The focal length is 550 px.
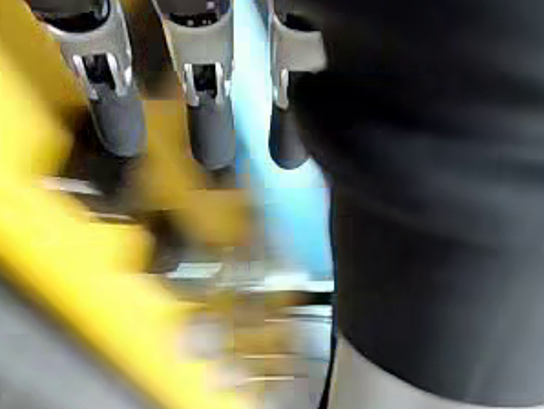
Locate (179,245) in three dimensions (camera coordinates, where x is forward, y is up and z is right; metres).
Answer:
(0.792, -0.060, -0.132)

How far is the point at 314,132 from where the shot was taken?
0.071 metres

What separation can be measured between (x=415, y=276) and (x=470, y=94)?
23 mm

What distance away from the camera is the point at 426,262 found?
67 millimetres

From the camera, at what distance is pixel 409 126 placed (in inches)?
2.40

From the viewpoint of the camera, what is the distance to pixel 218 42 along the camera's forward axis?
0.494 feet

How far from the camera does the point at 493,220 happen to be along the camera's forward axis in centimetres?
6.0

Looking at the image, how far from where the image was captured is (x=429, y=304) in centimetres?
6.9

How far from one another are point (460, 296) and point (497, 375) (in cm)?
1.4

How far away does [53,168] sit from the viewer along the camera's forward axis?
2.098ft

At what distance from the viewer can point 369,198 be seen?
0.220 ft

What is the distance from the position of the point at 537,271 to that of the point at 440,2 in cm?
3.1

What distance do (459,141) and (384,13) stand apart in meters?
0.015

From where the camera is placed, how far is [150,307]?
2.559 ft

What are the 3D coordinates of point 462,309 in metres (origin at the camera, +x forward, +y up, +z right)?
(0.067, -0.013, 0.024)

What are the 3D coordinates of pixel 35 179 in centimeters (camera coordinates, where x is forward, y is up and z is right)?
(62.1, 2.5, -26.0)

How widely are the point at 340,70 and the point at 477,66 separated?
0.056ft
